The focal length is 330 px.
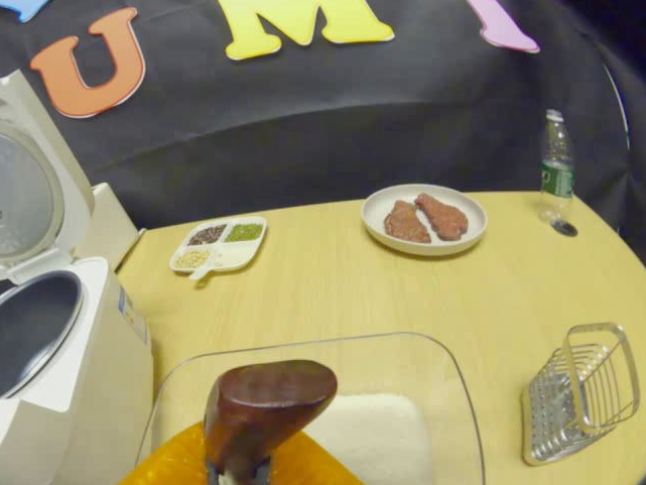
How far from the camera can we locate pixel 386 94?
61.7 cm

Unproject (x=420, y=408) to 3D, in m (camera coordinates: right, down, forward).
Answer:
(0.099, 0.160, 0.252)

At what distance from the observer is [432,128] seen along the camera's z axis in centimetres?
64.7

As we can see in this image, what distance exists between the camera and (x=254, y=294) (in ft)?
1.427

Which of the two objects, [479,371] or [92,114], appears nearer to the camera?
[479,371]

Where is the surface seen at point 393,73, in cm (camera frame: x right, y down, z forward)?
(17.6, -40.4, 59.4)

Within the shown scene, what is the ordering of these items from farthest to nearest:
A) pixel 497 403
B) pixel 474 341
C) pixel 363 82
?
pixel 363 82 → pixel 474 341 → pixel 497 403

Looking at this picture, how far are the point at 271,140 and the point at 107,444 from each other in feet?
2.161

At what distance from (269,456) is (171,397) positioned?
10.57 inches

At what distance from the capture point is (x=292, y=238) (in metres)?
0.554

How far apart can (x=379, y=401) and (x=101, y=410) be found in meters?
0.237

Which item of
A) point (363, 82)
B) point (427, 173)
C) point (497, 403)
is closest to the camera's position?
point (497, 403)

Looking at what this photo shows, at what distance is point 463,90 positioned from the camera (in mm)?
596

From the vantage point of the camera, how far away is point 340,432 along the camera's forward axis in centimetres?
23.7

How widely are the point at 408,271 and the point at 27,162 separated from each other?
18.07 inches

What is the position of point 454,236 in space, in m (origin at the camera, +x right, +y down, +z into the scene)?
(0.200, -0.017, 0.468)

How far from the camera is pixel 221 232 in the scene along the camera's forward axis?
0.592 meters

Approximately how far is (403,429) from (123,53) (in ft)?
2.897

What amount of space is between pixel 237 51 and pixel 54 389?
28.37 inches

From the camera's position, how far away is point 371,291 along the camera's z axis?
40.8 centimetres

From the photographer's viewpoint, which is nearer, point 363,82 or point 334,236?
point 334,236

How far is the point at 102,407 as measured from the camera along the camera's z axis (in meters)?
0.171

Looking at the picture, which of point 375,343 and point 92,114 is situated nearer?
point 375,343
